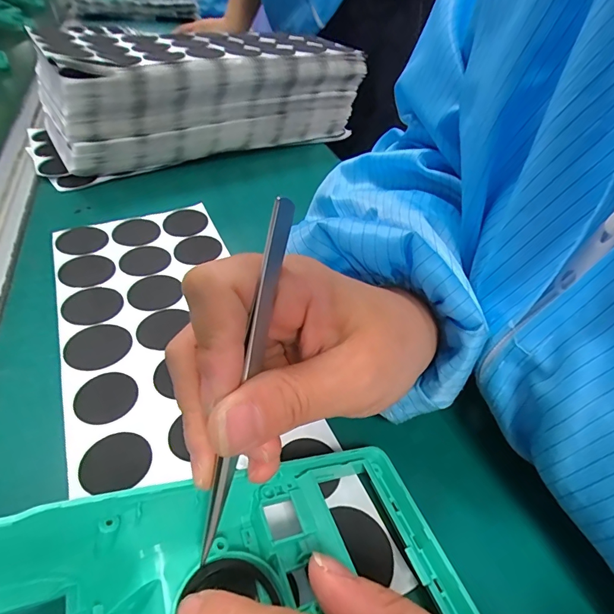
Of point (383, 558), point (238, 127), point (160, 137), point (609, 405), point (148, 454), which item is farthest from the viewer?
point (238, 127)

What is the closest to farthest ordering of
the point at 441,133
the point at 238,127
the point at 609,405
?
1. the point at 609,405
2. the point at 441,133
3. the point at 238,127

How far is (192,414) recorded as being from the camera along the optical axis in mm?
129

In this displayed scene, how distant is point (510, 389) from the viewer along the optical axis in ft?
0.541

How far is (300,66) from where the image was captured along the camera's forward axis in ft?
1.347

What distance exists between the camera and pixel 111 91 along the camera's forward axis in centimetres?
32.3

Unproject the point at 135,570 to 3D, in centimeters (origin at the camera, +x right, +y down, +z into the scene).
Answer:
(-5.7, 8.7, 13.5)

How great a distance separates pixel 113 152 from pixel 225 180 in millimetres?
100

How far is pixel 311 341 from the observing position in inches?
5.61

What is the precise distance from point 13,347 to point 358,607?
0.218 m

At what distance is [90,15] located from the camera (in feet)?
3.221

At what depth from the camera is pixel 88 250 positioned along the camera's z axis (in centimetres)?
29.0

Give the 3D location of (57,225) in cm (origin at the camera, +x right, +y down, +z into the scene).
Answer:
(-18.8, -6.2, 30.9)

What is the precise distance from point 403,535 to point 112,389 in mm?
152

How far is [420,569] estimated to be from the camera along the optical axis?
0.157 meters

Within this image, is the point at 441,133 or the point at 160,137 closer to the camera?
the point at 441,133

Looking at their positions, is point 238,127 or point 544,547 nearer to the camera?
point 544,547

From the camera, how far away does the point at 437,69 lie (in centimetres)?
24.5

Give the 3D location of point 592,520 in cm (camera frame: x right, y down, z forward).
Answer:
(9.8, 7.3, 14.1)

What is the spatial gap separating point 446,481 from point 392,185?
18.6 cm

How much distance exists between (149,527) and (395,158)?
23.8cm

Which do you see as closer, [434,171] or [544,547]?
[544,547]

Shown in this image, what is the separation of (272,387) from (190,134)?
342mm
